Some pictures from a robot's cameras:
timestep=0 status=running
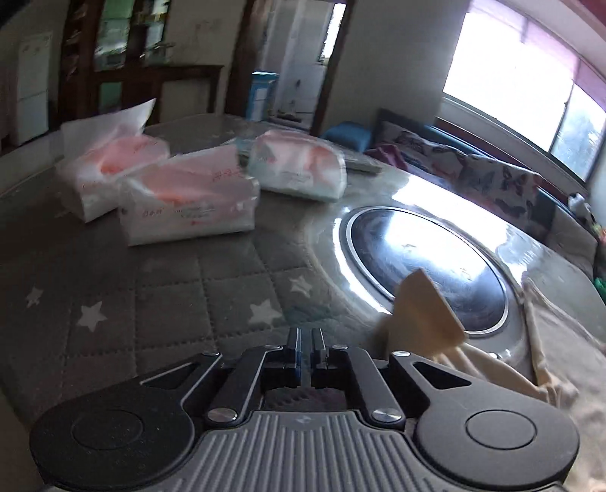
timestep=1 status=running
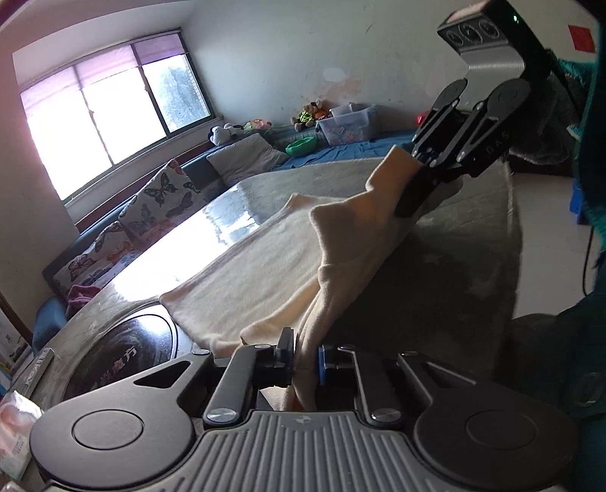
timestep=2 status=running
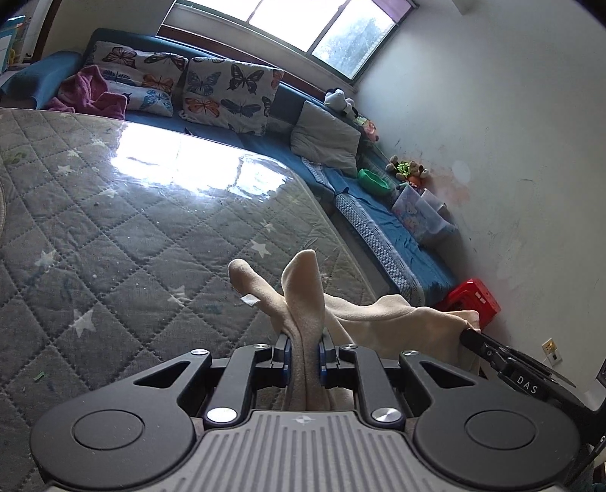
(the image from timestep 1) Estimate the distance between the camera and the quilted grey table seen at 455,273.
22.4 centimetres
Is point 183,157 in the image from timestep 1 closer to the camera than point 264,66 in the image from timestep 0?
yes
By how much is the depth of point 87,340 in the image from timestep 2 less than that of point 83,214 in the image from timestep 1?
173.4 centimetres
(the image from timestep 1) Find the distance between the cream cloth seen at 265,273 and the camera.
32.5 centimetres
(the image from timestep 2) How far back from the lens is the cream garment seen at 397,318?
19.8 centimetres
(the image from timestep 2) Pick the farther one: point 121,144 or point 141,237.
point 121,144
